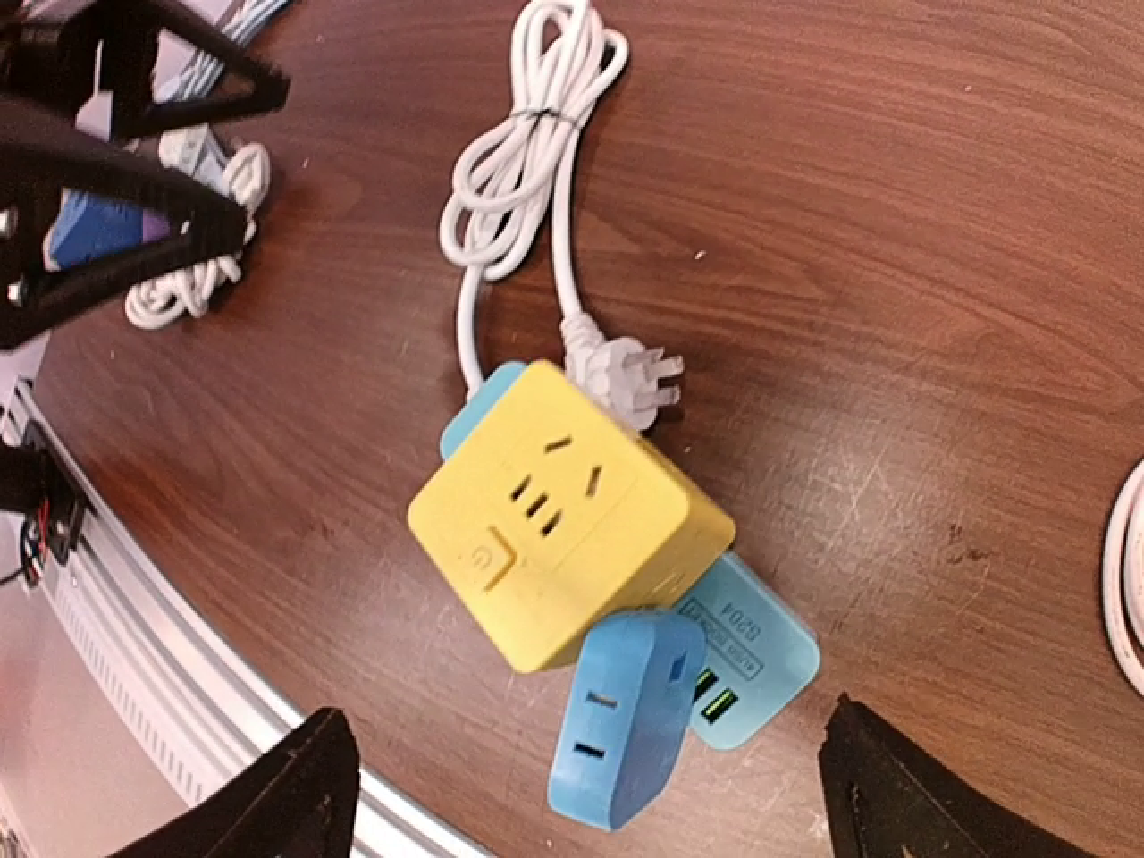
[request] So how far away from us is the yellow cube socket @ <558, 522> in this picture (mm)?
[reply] Around 142 mm.
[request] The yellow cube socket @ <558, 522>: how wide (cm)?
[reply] Something like 6.2 cm.
